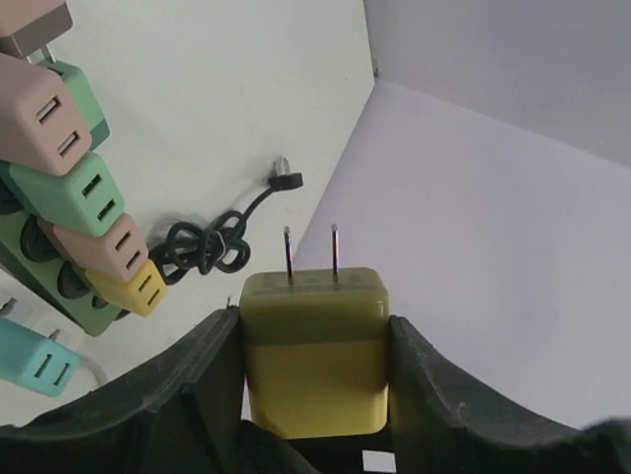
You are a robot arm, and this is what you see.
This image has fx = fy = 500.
(1) what is distance of the yellow plug seen at (314, 351) to the camera
Give it in mm. Answer in JSON.
Solution: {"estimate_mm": 133}
(2) 200mm — is the point at (286, 298) closer than that to the camera? Answer in JSON.
Solution: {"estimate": true}
(3) The yellow plug seen at (314, 351) is how far from the teal adapter seen at (27, 351) (mm)? Answer in JSON.
Solution: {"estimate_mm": 179}
(4) how far is it the point at (37, 300) to the point at (537, 33)
Give it in mm. Answer in JSON.
Solution: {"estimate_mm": 629}
